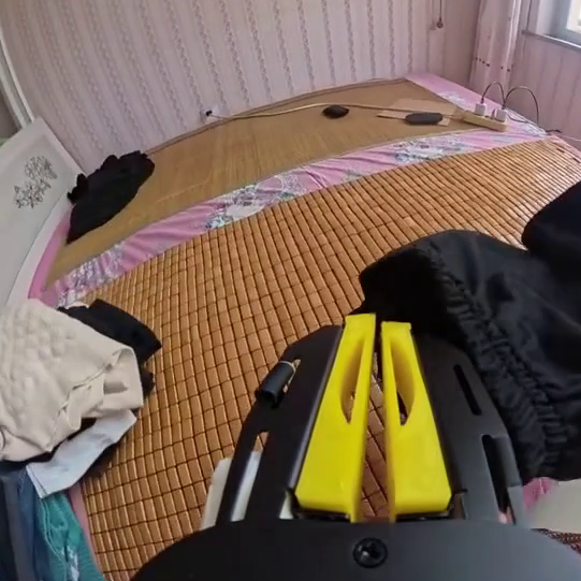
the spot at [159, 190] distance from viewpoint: 1343 millimetres
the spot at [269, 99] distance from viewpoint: 1803 millimetres
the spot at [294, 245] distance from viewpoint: 836 millimetres
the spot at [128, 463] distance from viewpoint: 572 millimetres
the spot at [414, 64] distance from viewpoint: 1702 millimetres
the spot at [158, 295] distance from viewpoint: 865 millimetres
